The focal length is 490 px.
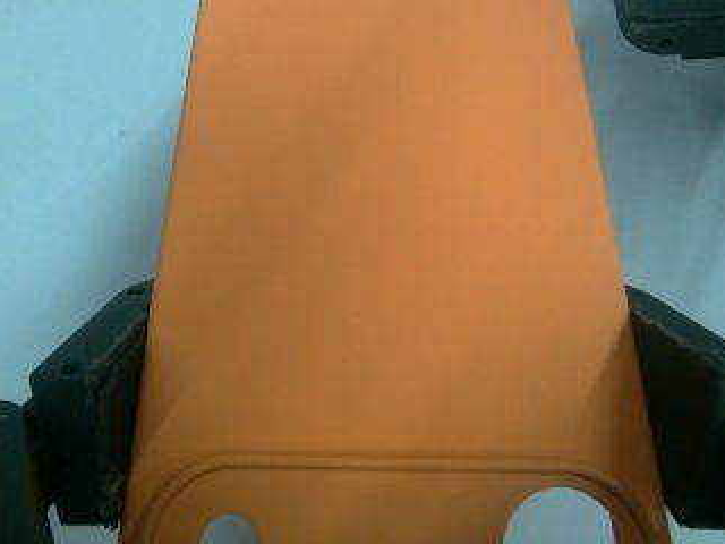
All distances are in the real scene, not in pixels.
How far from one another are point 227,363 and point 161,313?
1.3 centimetres

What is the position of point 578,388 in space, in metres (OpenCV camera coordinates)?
(0.032, 0.017, 0.075)

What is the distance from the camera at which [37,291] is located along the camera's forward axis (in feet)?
0.458

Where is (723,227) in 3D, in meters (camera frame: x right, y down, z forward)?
(0.120, -0.015, 0.169)

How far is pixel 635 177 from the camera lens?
0.172m

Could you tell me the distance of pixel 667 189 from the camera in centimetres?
17.2

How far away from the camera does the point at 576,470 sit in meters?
0.071

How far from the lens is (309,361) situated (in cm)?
7.2

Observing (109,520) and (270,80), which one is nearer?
(109,520)

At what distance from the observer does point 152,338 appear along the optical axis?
0.072 meters

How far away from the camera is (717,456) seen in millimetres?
68

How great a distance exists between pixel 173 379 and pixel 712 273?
16.9 centimetres

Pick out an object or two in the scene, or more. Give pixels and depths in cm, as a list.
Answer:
- case [386, 227]: 8.0 cm

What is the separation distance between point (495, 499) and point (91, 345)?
5.9cm

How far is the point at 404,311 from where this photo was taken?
0.076 metres

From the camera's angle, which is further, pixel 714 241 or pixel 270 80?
pixel 714 241

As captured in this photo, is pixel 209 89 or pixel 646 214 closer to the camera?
pixel 209 89

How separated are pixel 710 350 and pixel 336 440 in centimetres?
5.3
